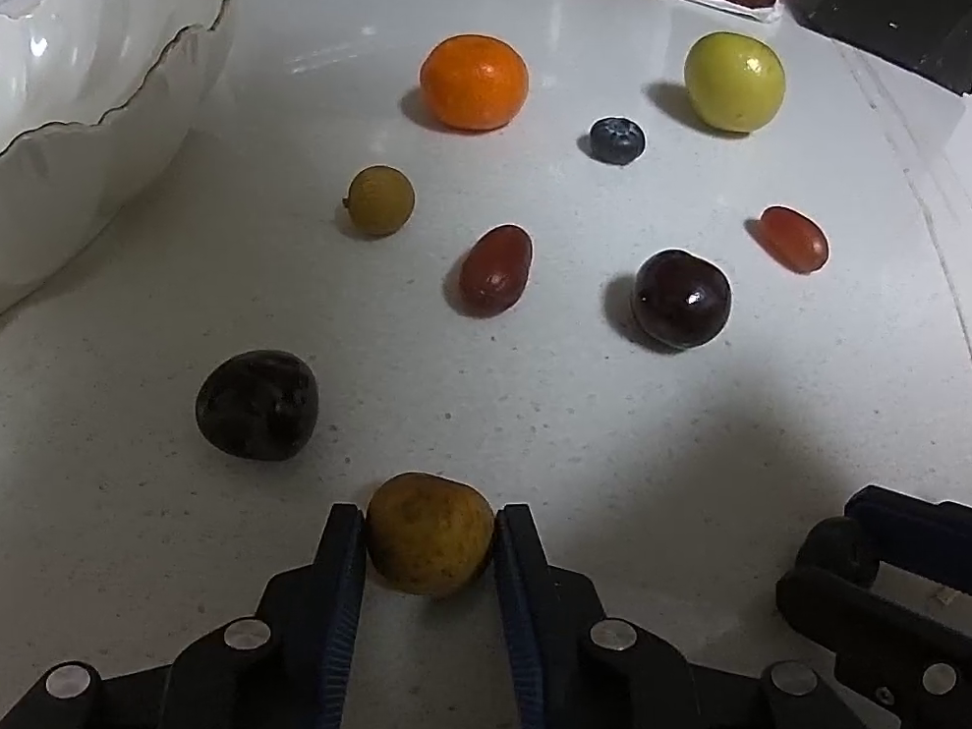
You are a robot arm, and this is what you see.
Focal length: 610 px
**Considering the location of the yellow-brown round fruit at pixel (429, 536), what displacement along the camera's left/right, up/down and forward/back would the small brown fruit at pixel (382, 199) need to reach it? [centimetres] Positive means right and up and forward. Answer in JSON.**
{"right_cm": 1.4, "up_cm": -8.3, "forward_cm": -7.5}

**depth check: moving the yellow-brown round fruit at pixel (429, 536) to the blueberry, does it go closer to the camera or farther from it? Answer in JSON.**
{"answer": "farther"}

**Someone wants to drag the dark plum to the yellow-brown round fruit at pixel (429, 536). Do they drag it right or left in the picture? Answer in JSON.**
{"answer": "left"}

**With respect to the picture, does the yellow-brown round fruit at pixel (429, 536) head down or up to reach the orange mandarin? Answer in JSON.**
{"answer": "up"}

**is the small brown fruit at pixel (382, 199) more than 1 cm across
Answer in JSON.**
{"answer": true}

